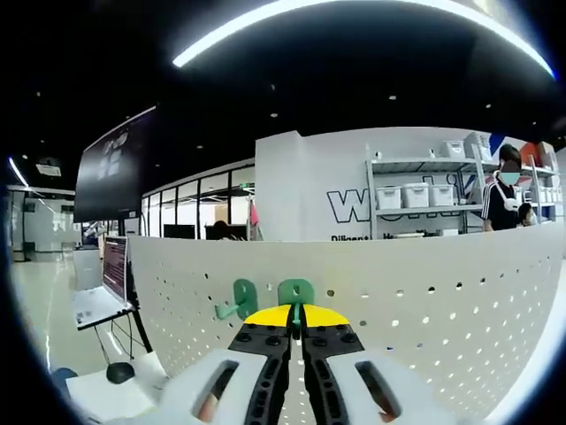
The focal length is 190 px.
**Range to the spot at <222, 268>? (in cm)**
I'd estimate 16.8 centimetres.

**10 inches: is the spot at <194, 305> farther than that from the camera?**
No.

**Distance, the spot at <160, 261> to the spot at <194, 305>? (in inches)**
About 3.5 inches apart.

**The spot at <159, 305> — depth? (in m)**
About 0.224 metres from the camera.

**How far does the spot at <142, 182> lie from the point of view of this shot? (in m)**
About 0.398 metres.

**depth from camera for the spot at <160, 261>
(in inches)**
8.5 inches from the camera.

